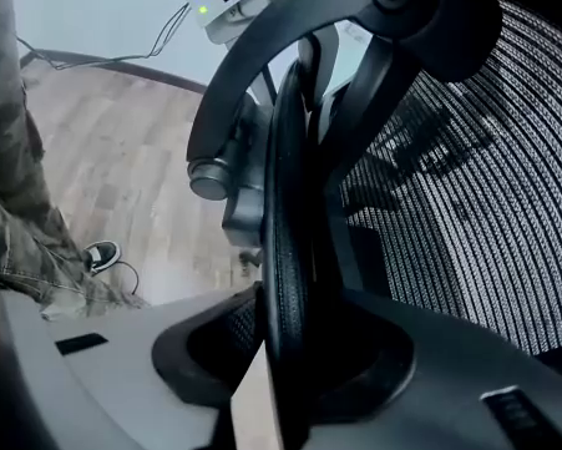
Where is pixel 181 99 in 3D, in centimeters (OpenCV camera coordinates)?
(-80.6, -96.0, 116.5)

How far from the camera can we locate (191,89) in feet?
4.072

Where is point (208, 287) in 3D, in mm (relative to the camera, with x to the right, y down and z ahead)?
(-348, 310, 887)

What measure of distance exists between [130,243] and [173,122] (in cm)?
85.3

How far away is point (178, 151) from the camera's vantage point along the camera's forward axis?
1031mm

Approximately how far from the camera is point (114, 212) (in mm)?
747

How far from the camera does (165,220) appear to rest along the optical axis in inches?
34.50

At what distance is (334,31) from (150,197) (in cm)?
105.5

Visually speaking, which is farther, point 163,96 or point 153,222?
point 163,96

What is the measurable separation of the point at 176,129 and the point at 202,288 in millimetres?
1021

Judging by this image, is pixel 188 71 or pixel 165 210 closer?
pixel 165 210

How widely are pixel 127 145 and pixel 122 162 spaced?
0.133 meters

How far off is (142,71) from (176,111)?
0.546m

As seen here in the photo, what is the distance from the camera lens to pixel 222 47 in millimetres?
1019

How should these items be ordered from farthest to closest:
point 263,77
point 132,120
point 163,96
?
point 163,96 > point 132,120 > point 263,77

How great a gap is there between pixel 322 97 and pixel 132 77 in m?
1.800

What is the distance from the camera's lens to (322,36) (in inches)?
4.43

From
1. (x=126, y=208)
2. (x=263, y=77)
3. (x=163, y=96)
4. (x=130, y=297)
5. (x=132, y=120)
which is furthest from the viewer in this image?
(x=163, y=96)

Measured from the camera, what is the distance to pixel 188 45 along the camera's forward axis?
93.9 centimetres

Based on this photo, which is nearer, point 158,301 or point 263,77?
point 263,77

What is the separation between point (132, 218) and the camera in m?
0.791

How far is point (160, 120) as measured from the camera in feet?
3.344

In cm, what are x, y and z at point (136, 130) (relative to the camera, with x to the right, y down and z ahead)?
(-92.7, -55.6, 91.4)
